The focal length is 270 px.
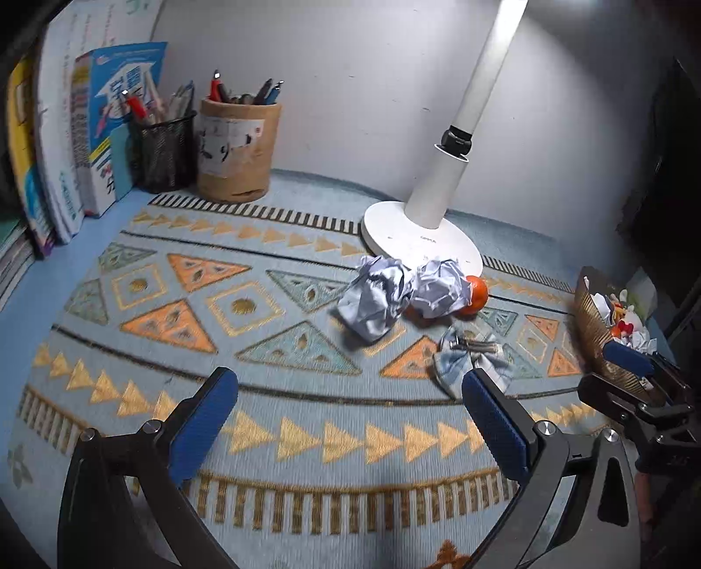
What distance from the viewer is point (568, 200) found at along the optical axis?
1.173 ft

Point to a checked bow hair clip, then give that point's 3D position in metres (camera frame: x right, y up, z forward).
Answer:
[471,359], at (0.105, -0.057, 0.206)

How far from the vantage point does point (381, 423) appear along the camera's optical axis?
161 mm

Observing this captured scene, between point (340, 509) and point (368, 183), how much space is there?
0.381 metres

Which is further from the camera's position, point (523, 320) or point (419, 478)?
point (523, 320)

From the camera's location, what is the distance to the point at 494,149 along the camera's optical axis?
316mm

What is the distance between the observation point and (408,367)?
0.646ft

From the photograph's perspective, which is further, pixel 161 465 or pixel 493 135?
pixel 493 135

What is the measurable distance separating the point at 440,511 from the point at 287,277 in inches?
8.58

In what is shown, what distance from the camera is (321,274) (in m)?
0.244

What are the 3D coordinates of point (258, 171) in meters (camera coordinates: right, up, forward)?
(-0.103, 0.141, 0.279)

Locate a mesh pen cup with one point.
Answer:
[162, 151]

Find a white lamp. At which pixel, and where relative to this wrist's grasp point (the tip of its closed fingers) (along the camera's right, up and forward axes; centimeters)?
(421, 232), offset (9.0, 10.7, 18.3)

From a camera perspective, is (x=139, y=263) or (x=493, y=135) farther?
(x=493, y=135)

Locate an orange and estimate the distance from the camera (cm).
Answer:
(476, 294), 23.3 cm

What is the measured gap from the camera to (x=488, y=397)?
82mm

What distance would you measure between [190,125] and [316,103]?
0.547ft

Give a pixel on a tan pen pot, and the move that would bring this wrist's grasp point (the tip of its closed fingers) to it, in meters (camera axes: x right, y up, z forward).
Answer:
(239, 153), offset (-0.116, 0.184, 0.115)

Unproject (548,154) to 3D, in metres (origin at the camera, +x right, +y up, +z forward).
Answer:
(0.329, 0.227, 0.305)

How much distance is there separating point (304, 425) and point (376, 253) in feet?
0.608

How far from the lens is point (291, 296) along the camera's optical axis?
217 millimetres

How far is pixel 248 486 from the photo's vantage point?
0.113 metres

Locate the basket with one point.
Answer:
(592, 324)
